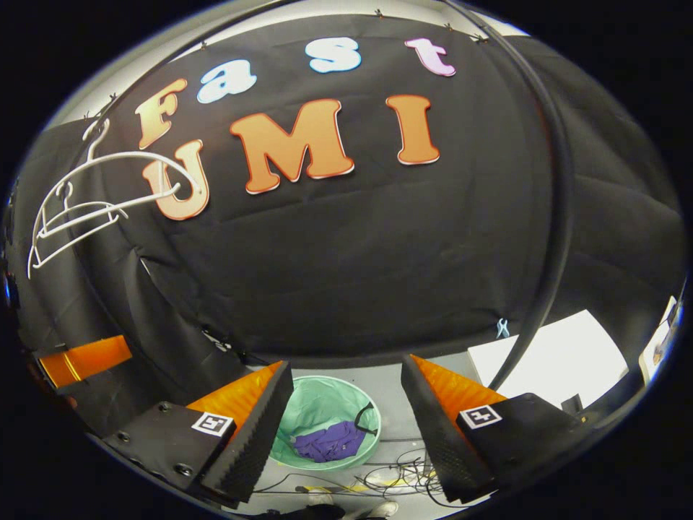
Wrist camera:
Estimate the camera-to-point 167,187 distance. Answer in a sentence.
I'd say 26.8 inches.
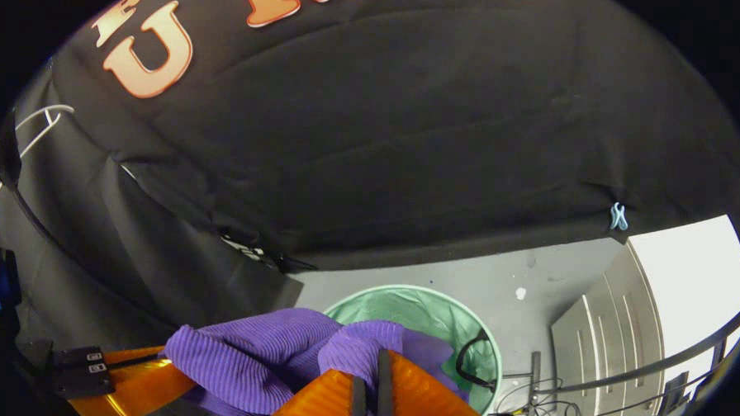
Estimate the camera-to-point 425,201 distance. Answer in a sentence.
I'd say 36.1 inches.
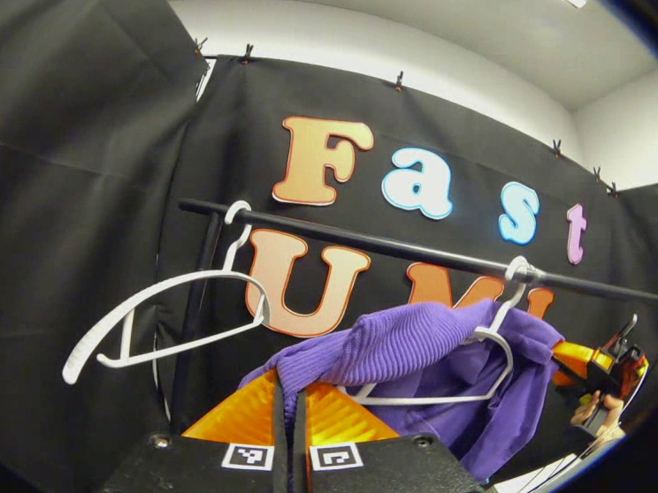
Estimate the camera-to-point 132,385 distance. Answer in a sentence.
I'd say 22.7 inches.
